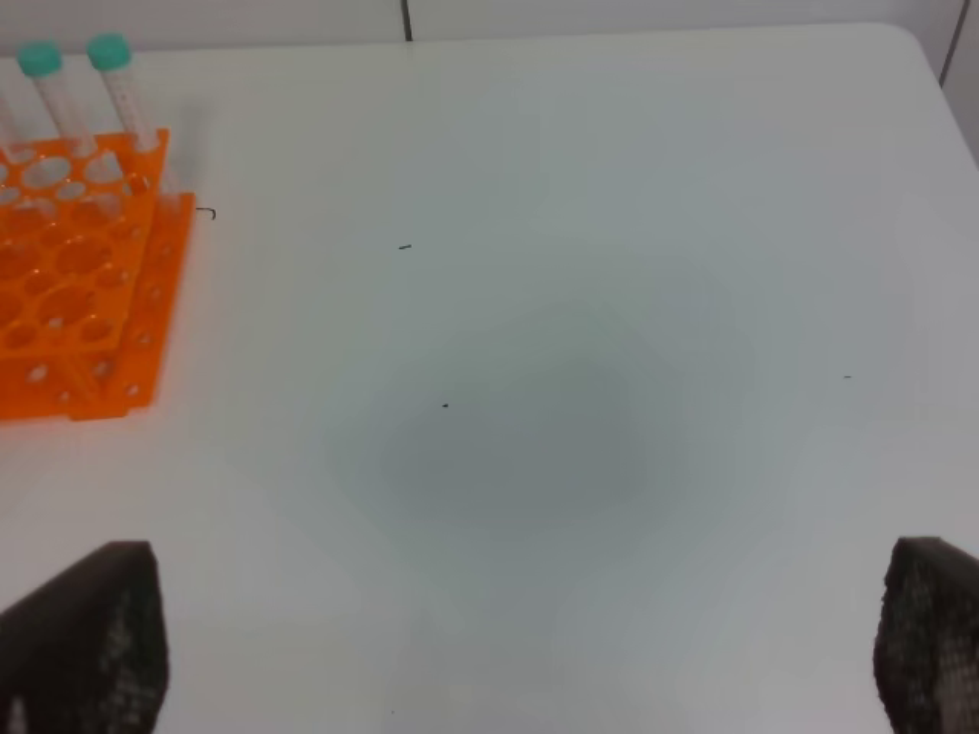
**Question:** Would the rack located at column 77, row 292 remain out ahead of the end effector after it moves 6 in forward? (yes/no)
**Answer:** yes

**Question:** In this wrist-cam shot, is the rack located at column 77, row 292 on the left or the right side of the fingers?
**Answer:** left

